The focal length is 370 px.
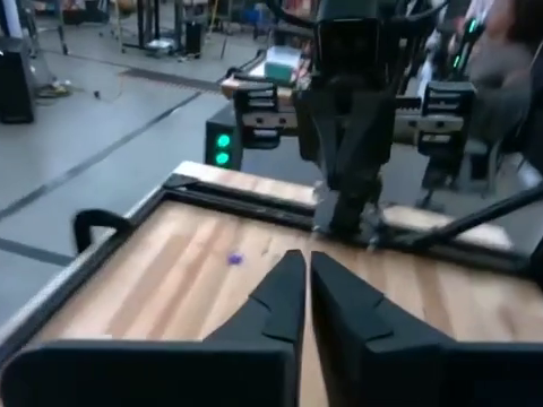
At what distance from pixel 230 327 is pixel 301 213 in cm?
68.4

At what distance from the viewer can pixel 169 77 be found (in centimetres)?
469.6

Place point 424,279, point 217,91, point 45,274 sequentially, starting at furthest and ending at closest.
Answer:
point 217,91
point 45,274
point 424,279

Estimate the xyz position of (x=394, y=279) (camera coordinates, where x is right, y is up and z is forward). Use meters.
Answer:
(0.209, -0.130, 0.619)

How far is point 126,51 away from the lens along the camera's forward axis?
5.410m

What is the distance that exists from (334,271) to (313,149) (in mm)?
216

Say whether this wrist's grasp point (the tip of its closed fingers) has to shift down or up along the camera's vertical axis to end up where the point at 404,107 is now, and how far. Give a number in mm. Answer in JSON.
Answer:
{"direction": "up", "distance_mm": 94}

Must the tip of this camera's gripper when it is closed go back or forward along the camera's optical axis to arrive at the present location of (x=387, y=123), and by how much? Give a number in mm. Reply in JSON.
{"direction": "forward", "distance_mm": 162}

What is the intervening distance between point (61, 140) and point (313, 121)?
3.153 meters

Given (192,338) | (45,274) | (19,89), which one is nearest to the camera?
(192,338)

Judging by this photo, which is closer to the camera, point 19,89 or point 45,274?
point 45,274

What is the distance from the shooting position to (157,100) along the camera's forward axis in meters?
3.967

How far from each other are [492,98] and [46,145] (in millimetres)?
2950

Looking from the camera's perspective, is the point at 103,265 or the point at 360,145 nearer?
the point at 360,145

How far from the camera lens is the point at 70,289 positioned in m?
0.503

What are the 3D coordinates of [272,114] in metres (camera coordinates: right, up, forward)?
(0.001, 0.076, 0.313)

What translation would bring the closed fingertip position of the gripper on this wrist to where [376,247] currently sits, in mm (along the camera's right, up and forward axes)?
(185, -62, 576)

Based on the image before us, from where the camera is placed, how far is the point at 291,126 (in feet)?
1.034

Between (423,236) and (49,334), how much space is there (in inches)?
23.94

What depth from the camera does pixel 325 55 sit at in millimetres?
283

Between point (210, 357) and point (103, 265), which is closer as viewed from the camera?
point (210, 357)

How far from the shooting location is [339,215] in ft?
2.268

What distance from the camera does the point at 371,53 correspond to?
0.275m

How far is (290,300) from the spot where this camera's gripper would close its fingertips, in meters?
0.038

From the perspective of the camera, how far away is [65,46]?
16.757 ft

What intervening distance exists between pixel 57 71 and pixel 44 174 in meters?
2.523

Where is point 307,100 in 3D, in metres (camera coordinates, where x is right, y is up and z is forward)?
(0.027, 0.078, 0.277)
